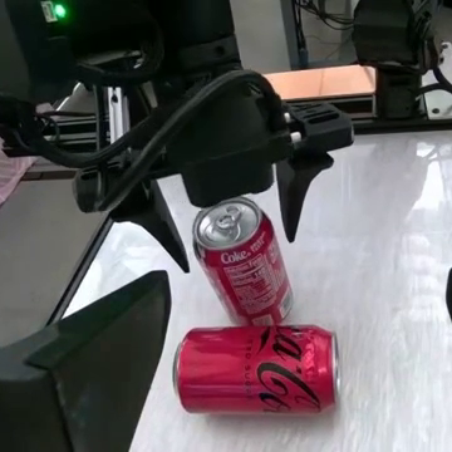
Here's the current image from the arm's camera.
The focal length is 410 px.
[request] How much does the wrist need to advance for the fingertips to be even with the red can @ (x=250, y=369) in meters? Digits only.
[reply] 0.145
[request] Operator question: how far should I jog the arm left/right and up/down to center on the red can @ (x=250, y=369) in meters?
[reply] left: 0.024 and down: 0.145
